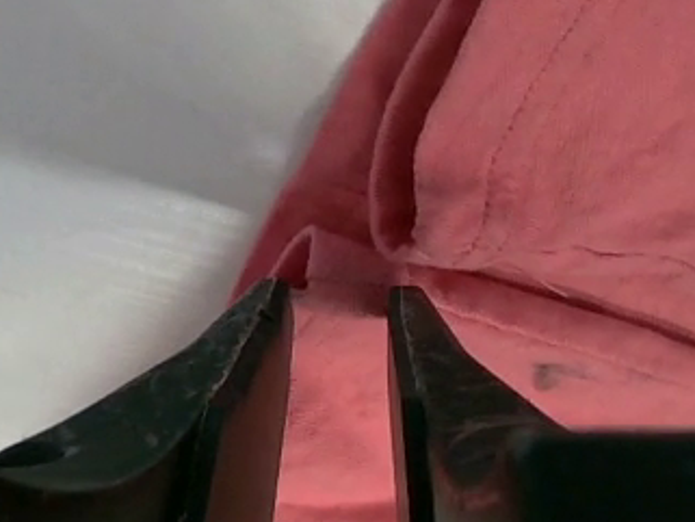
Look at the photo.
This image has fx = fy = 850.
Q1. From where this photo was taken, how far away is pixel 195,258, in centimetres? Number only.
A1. 17.0

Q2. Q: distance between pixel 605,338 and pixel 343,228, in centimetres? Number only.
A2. 6.9

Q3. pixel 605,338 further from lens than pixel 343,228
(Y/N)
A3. Y

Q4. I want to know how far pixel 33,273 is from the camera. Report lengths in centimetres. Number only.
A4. 16.8

